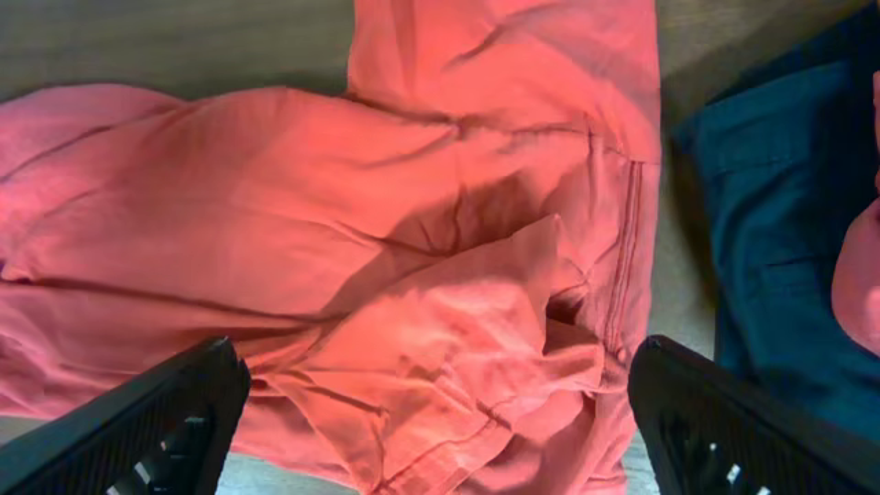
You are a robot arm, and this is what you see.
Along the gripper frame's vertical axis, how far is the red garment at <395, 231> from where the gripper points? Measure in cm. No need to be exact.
Down by 5 centimetres.
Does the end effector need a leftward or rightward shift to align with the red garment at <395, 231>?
Left.
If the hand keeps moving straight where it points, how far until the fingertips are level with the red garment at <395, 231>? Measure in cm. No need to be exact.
21 centimetres.
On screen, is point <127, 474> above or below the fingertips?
Below.
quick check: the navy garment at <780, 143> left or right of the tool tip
Right.
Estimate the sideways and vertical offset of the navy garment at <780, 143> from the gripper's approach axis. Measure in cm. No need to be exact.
Right by 17 centimetres and up by 3 centimetres.
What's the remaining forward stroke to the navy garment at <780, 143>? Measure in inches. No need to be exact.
6 inches.
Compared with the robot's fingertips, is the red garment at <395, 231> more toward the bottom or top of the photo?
Top.
